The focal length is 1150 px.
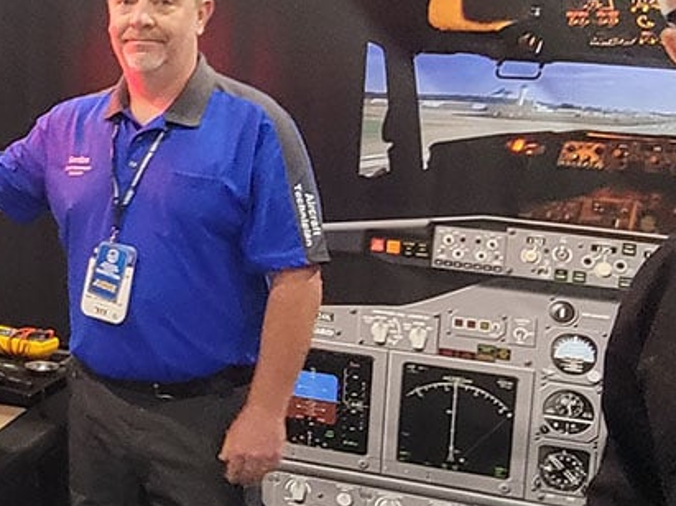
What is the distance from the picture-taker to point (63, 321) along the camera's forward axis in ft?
10.8

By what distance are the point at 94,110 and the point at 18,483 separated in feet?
2.67

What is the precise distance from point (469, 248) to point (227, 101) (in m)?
0.89

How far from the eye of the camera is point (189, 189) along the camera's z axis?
229 centimetres

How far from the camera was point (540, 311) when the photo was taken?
298cm

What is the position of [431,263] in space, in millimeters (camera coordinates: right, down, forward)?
(234, 25, 3027)

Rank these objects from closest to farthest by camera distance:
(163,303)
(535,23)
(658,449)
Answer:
(658,449) → (163,303) → (535,23)

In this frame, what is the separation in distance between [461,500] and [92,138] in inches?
55.0

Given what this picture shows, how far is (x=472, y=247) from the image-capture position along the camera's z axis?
2993mm

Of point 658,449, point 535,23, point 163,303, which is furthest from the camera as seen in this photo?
point 535,23

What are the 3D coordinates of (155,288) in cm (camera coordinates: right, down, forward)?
(-37, 7, 229)

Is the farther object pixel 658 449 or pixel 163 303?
pixel 163 303

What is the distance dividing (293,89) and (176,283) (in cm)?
91

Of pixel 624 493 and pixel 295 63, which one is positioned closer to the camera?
pixel 624 493

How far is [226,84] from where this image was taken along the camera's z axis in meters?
2.44

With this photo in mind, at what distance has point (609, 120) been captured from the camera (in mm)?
2873

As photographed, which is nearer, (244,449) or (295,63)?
(244,449)

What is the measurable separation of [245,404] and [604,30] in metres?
1.26

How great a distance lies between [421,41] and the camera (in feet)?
9.61

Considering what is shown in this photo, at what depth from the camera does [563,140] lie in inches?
114

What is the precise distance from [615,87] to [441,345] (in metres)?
0.78

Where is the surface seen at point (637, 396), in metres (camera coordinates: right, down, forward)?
(0.37, 0.18, 1.52)

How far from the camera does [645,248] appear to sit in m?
2.89
